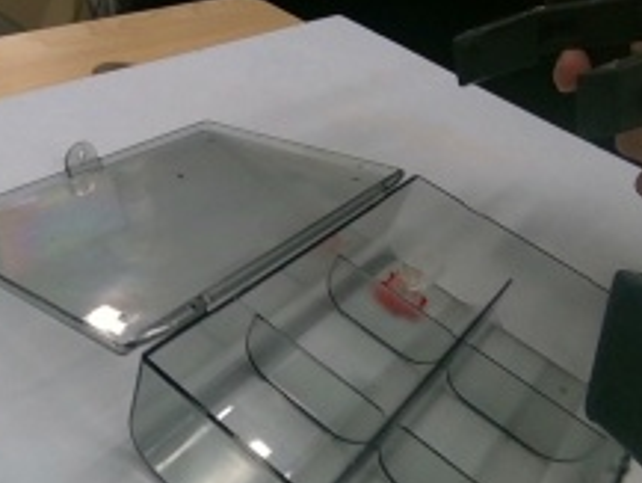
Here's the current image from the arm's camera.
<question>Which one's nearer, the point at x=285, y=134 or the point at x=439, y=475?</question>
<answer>It's the point at x=439, y=475.</answer>
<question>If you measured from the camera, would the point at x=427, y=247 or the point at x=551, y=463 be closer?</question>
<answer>The point at x=551, y=463 sits closer.</answer>
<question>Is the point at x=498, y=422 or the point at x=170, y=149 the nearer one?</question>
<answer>I'd say the point at x=498, y=422.</answer>
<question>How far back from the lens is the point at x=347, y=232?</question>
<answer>That's 0.279 metres.</answer>
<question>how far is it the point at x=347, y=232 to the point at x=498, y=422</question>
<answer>I get 0.097 metres.</answer>
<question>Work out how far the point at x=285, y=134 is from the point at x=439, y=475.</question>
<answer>Around 0.233 metres.</answer>
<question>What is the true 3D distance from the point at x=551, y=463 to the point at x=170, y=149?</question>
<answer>Somewhere around 0.231 metres.</answer>
